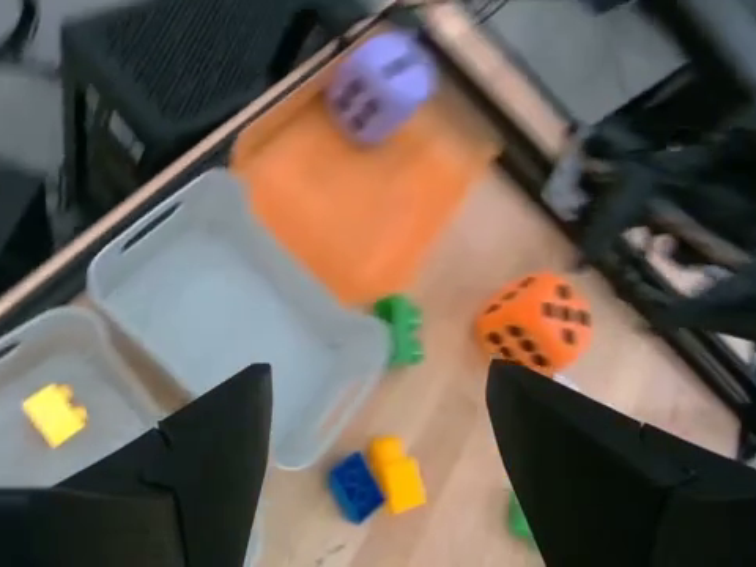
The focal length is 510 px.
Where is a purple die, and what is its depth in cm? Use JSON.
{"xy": [386, 73], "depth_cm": 48.7}
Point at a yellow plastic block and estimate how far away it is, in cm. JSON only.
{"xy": [59, 418], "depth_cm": 29.3}
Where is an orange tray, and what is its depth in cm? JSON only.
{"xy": [355, 203], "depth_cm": 52.5}
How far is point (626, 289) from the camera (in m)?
0.66
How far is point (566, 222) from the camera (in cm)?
65.0
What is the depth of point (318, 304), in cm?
42.8
